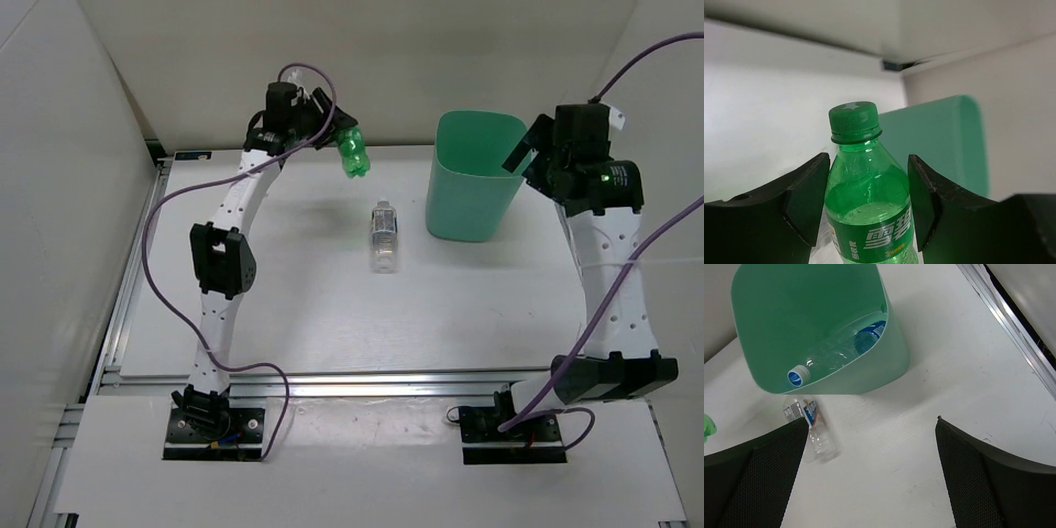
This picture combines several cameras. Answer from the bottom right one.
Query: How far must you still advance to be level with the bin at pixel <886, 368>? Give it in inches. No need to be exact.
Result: Estimated 7 inches.
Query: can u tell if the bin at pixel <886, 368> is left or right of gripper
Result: That's right.
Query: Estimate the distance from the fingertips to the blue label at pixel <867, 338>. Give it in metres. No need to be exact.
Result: 0.26 metres, roughly.
